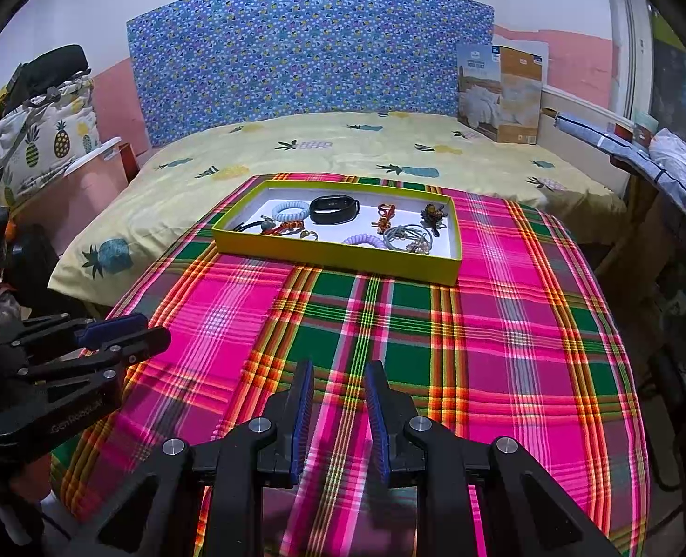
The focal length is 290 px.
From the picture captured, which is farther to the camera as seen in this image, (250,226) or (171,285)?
(250,226)

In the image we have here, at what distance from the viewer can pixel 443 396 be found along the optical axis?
0.622 ft

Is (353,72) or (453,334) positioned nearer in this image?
(453,334)

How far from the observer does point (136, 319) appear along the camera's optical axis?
16.9 centimetres

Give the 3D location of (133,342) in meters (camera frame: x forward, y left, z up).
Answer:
(0.139, 0.128, -0.037)

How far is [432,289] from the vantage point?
0.907 feet

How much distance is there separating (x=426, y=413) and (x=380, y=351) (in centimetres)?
6.4

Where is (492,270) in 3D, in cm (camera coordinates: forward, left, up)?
(29.7, -17.0, 1.1)

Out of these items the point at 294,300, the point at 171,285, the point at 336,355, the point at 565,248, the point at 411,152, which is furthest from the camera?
the point at 411,152

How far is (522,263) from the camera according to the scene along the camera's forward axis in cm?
30.8

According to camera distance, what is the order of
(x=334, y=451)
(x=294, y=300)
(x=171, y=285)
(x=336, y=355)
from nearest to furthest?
(x=334, y=451) < (x=336, y=355) < (x=294, y=300) < (x=171, y=285)

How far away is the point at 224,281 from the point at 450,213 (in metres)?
0.289

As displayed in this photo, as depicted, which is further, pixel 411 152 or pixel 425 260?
pixel 411 152

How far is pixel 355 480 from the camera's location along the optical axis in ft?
0.480

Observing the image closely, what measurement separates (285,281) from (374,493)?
21.1 cm

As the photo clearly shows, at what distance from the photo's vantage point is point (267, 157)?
843mm

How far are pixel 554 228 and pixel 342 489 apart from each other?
0.468m

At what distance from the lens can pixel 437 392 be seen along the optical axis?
19.2cm

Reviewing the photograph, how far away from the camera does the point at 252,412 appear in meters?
0.182

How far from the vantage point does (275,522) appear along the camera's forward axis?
4.79 inches

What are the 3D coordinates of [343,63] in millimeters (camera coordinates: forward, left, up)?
(1151, -11, 1089)

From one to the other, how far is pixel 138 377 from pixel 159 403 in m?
0.040

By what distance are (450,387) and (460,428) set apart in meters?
0.035
